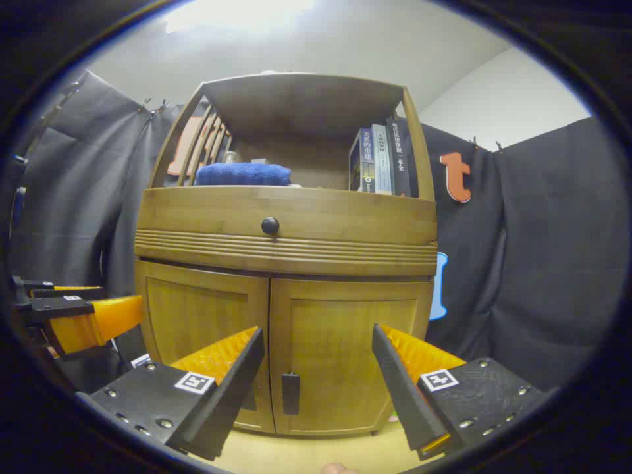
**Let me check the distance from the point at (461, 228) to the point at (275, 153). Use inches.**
Approx. 33.9 in

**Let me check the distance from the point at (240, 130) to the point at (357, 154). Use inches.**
Approx. 18.0 in

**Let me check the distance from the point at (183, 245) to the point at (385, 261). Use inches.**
Approx. 12.5 in

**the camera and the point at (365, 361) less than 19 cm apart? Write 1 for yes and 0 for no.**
0

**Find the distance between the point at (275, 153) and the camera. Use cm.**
Approx. 71.7 cm

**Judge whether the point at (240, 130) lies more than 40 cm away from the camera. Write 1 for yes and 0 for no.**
1

